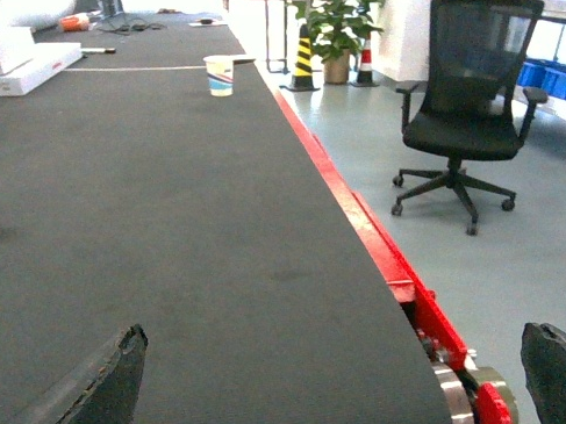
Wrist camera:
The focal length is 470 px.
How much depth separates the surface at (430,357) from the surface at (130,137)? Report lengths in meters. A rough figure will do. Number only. 0.46
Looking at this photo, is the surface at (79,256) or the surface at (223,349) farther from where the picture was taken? surface at (79,256)
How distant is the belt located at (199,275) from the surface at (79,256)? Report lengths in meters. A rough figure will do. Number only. 0.15
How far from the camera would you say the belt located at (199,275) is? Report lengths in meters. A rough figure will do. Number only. 0.50
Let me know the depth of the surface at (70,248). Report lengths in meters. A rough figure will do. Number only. 0.55
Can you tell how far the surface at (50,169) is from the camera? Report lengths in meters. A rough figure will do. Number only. 0.77
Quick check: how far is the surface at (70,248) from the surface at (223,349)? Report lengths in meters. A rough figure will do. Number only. 0.26
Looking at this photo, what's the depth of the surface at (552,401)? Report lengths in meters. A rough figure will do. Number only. 0.09
